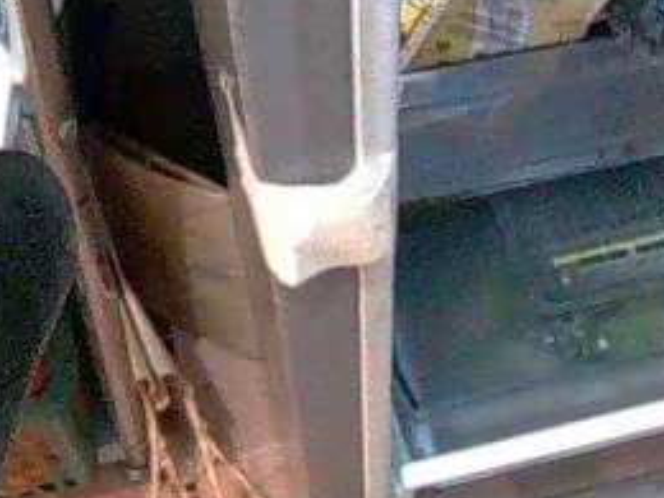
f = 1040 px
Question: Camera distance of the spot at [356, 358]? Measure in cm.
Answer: 30.0 cm

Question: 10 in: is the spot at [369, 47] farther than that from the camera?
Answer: no

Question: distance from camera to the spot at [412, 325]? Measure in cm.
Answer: 47.2 cm

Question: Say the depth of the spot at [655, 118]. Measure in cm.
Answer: 47.0 cm

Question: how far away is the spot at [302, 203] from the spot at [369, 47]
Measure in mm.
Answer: 45 mm

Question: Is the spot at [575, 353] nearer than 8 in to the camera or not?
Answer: no

